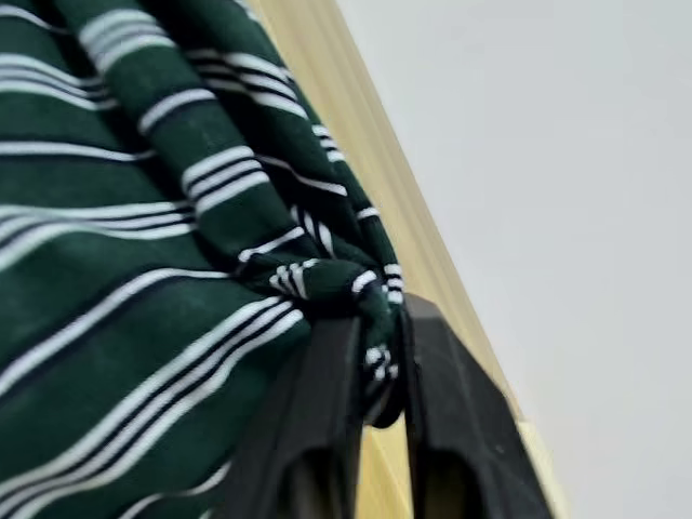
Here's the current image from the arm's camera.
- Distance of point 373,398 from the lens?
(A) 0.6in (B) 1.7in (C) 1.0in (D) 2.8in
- (D)
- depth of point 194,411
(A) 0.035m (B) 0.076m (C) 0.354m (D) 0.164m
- (B)
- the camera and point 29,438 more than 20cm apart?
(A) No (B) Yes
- (A)
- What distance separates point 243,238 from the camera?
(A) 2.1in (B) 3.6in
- (B)
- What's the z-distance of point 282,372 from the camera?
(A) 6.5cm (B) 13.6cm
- (A)
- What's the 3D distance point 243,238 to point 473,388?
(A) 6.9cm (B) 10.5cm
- (A)
